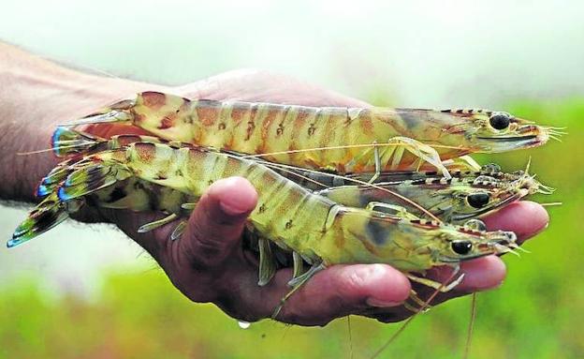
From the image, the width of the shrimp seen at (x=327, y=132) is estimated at 2.5 centimeters.
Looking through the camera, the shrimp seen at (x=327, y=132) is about 57.0 centimeters away.
